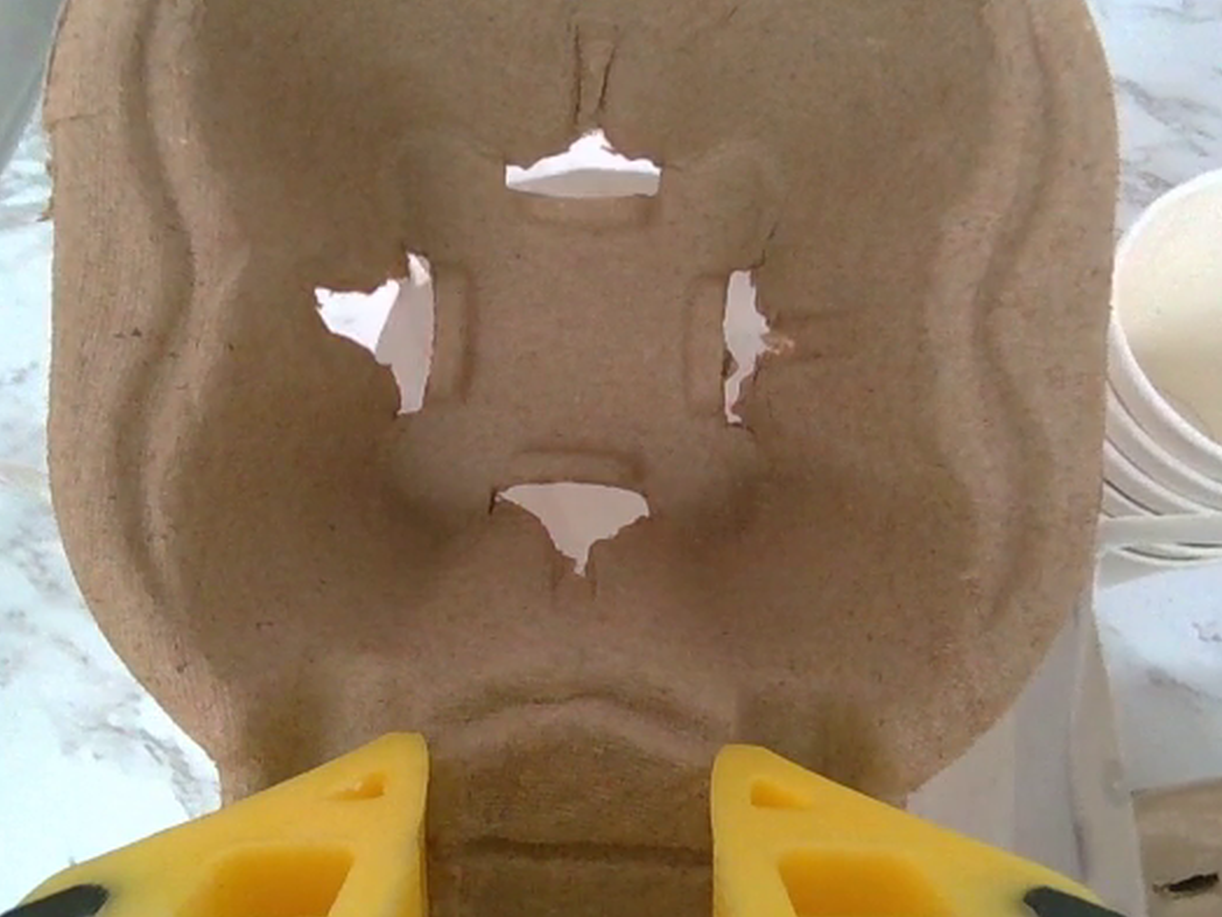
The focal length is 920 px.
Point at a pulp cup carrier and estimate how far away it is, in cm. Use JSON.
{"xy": [577, 344], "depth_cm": 13.1}
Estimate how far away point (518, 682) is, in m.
0.089
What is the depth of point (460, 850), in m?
0.087
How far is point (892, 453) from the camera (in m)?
0.101
